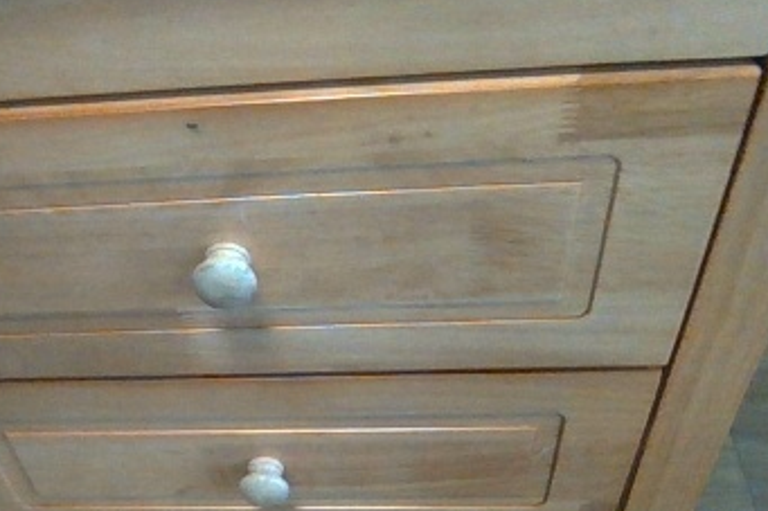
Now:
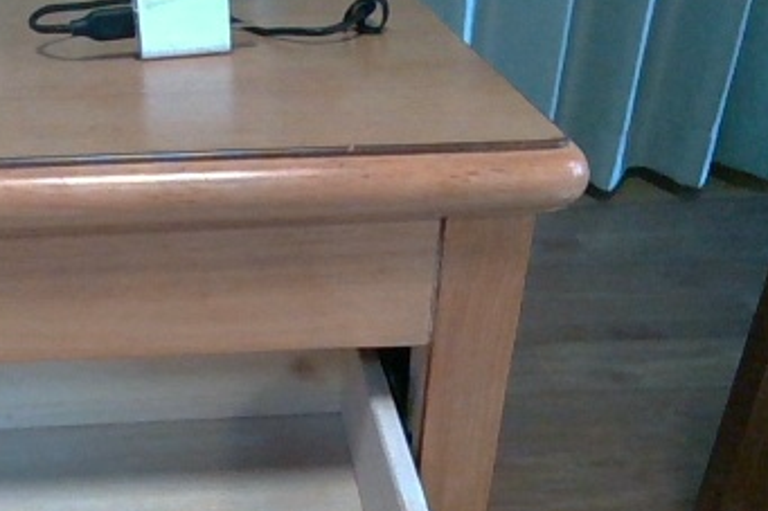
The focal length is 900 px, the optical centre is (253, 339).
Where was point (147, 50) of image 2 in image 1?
out of view
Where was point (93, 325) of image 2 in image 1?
[321, 34]
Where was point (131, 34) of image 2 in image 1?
out of view
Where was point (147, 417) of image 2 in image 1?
hidden
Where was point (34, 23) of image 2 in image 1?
out of view
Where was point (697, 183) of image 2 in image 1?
out of view
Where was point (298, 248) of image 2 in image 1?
out of view
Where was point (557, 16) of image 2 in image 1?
out of view
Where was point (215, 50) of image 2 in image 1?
out of view
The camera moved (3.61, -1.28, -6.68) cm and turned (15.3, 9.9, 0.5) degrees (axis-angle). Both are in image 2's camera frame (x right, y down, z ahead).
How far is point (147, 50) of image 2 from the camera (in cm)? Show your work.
Match in image 1: out of view, so can't triangulate
Depth ≈ 46.5 cm
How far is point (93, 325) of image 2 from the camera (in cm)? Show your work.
Match in image 1: (321, 34)
Lens distortion: small
Without the rotation = (321, 34) rotated by (-15.3, -9.9, -0.5) degrees = (163, 285)
Parallax in x = 163 − 93 = 70 px
Pixels from centre = 163 − 253 = -90 px
Depth = (focal length × move right − pixels from centre × move ahead) ÷ parallax = (900 × 3.61 − (-90) × (-6.68)) ÷ 70 = (3249 − 601.2) ÷ 70 = 2647.8 ÷ 70 = 37.8 cm
